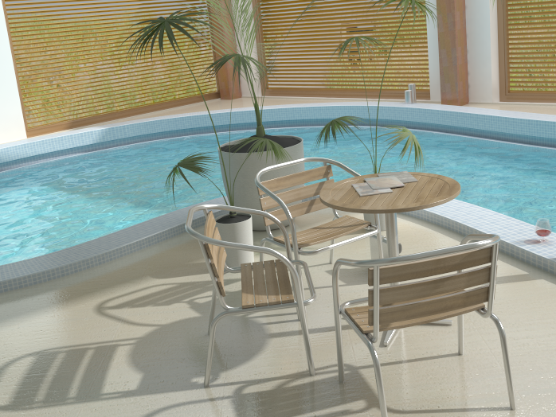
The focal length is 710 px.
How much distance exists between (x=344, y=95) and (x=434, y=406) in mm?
9783

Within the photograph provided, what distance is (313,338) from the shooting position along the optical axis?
3633 mm

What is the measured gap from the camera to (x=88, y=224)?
23.3 ft

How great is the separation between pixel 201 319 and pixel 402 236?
1.68 m

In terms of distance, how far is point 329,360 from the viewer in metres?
3.40

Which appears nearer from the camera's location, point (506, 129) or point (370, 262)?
point (370, 262)

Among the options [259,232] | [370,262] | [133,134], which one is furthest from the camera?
[133,134]

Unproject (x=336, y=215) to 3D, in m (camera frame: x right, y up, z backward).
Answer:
(0.37, -0.04, -4.40)

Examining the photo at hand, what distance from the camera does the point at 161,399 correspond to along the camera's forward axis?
3.23m

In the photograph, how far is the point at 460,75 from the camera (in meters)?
10.1

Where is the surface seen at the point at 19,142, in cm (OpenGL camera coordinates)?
(-376, 96, -1041)

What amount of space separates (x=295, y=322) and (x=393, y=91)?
8.37 m

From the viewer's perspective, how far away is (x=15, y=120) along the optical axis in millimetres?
10984

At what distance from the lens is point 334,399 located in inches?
121

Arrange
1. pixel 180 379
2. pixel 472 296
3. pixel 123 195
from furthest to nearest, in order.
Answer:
pixel 123 195
pixel 180 379
pixel 472 296

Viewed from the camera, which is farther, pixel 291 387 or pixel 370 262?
pixel 291 387

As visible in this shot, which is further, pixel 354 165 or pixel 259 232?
pixel 354 165

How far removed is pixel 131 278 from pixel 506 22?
24.1 feet

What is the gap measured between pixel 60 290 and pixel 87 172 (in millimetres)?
5120

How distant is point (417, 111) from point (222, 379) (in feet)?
24.1

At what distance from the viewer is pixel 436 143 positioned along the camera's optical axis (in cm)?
910

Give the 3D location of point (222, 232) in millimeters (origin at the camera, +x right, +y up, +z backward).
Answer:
(-359, -156, -4631)

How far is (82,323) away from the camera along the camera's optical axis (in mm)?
4130
